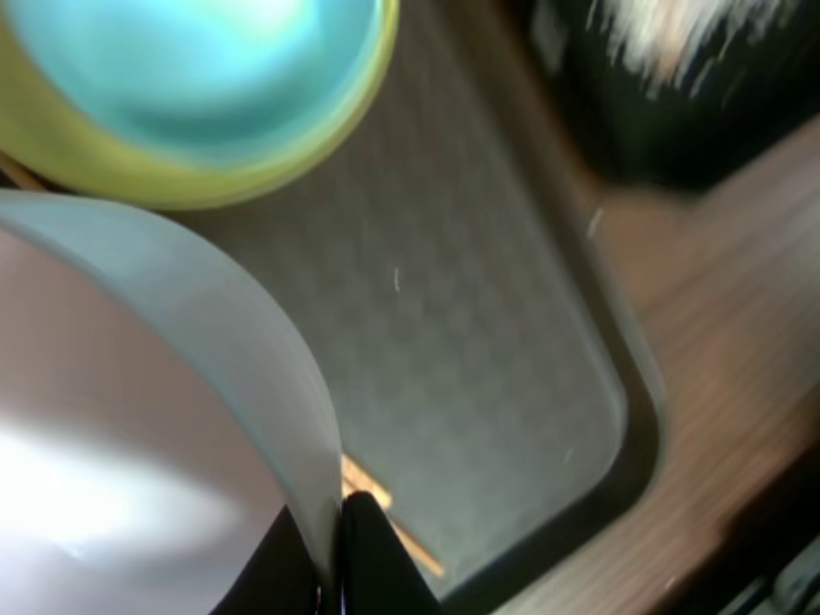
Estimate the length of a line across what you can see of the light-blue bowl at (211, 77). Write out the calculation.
Real size ~ 11.6 cm
Opposite edges: (51, 83), (354, 83)
Apparent size = 354 - 51 = 303 px
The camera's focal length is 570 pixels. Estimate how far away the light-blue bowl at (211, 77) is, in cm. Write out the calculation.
Distance = focal length * real size / apparent size = 570 * 11.6 / 303 = 21.8 cm
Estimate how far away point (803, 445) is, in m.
0.33
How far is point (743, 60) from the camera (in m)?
0.30
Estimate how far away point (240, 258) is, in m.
0.24
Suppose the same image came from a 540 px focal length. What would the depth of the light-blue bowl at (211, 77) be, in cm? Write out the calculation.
Distance = focal length * real size / apparent size = 540 * 11.6 / 303 = 20.7 cm
